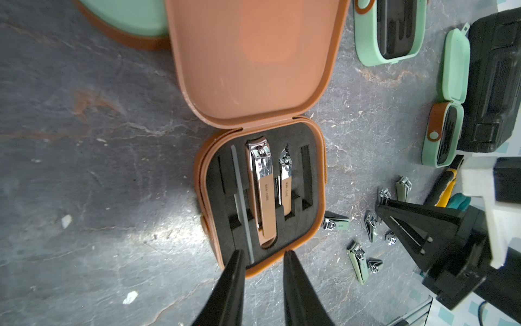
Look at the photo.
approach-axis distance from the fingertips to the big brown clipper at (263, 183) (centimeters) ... 4.9
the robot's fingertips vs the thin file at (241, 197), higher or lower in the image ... lower
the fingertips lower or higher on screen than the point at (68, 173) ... lower
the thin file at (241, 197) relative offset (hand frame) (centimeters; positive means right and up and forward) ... [-1.5, 0.5, 4.2]
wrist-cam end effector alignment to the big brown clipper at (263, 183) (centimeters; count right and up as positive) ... [0.1, 1.2]
